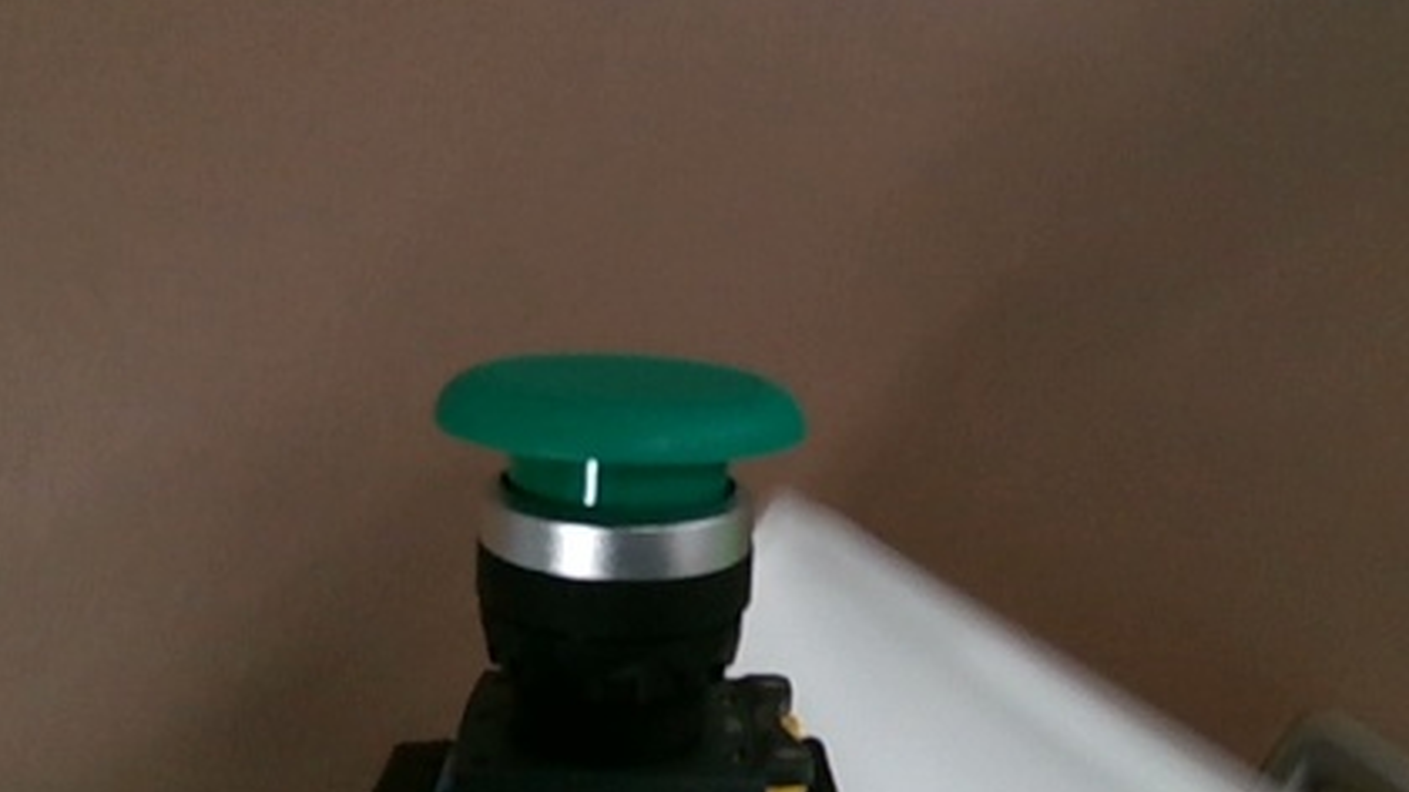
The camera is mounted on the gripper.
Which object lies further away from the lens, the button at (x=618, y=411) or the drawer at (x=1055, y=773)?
The drawer
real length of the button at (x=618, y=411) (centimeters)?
About 3.4 cm
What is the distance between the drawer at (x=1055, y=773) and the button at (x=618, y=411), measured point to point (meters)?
About 0.266 m
